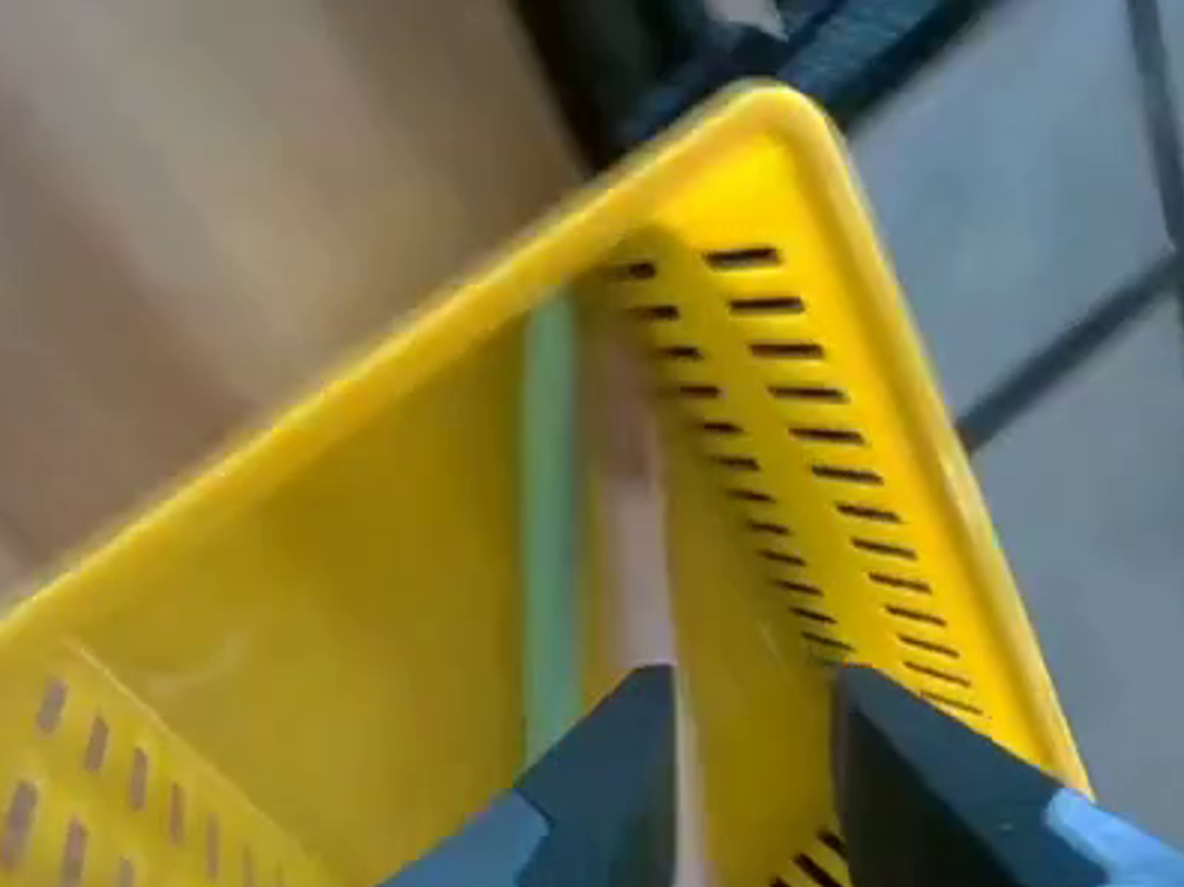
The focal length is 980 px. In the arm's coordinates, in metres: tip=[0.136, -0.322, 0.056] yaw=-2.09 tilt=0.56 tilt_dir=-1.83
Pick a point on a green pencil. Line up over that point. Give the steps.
Green pencil: pixel (553, 492)
Where the gripper would land: (542, 579)
Error right in the picture ≈ 0.002 m
Error up in the picture ≈ 0.014 m
Picture right, in the arm's axes = (cos(yaw), sin(yaw)) = (cos(-2.09), sin(-2.09)) = (-0.496, -0.868)
Picture up, in the arm's axes = (-sin(yaw), cos(yaw)) = (0.868, -0.496)
Move = error right × picture right + error up × picture up = 0.002 × (-0.496, -0.868) + 0.014 × (0.868, -0.496) = (0.011, -0.009) m
Target = tip + move = (0.136, -0.322) + (0.011, -0.009) = (0.147, -0.331) m
Distance to move = √(0.011² + (-0.009)²) = 0.014 m
Lined up before moving (within 0.02 m)? 0.014 < 0.02, so yes
